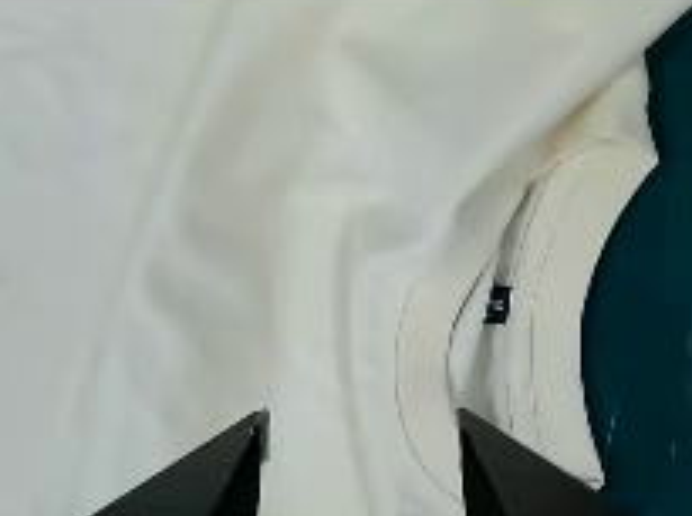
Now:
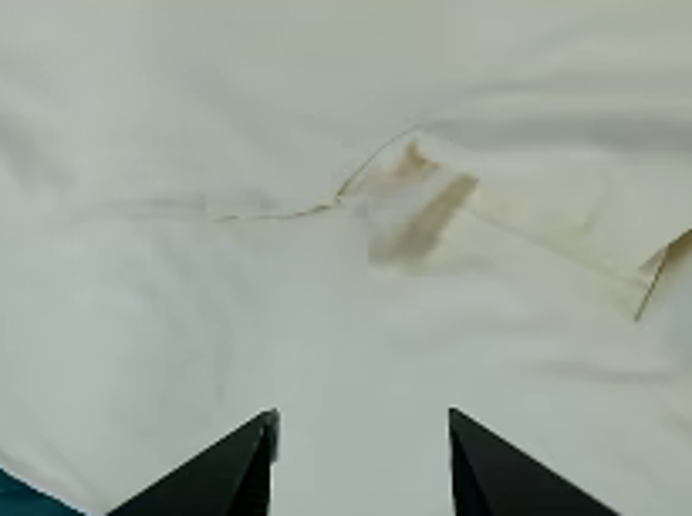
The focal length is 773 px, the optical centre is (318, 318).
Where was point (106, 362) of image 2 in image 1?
out of view
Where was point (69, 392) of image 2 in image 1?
out of view
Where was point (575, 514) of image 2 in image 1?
on the gripper
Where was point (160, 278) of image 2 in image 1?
out of view
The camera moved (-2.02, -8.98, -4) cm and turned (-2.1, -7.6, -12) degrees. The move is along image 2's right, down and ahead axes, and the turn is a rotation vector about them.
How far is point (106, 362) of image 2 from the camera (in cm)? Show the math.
Match in image 1: out of view, so can't triangulate
Depth by eye ≈ 49.4 cm
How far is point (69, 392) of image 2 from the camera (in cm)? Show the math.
Match in image 1: out of view, so can't triangulate
Depth by eye ≈ 51.1 cm
